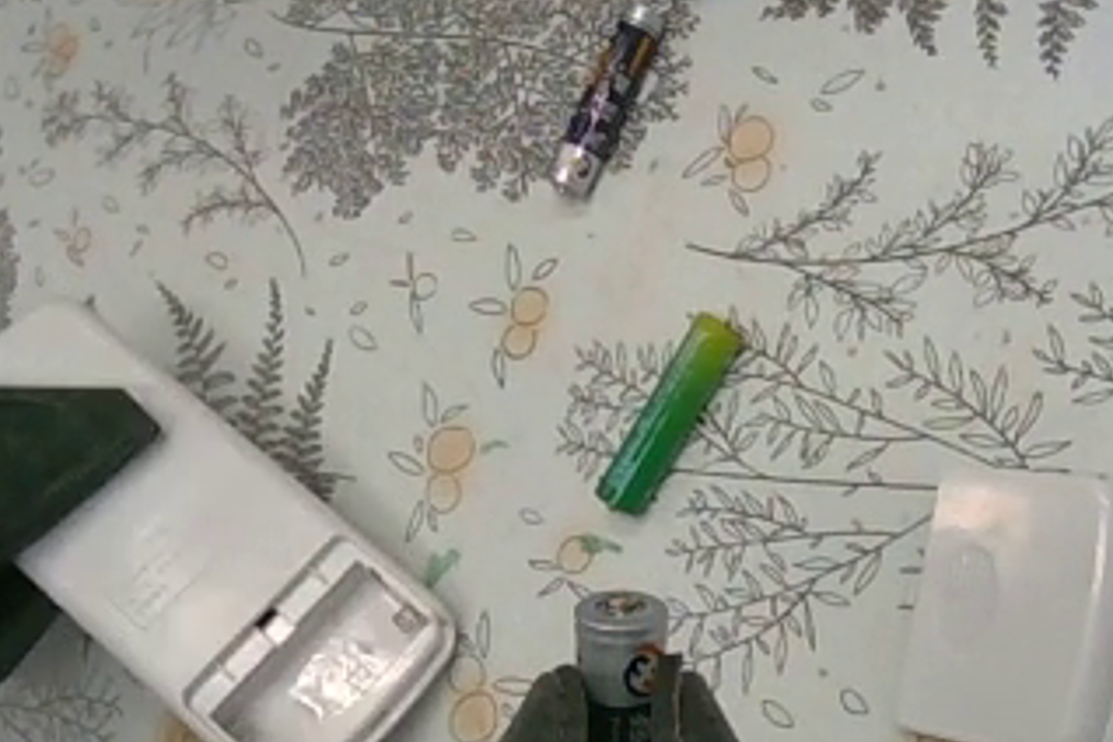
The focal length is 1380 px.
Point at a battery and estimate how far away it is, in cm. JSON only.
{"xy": [603, 113], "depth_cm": 29.6}
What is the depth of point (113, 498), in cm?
30.2
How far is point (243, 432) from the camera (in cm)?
34.6
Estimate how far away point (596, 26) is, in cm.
31.0
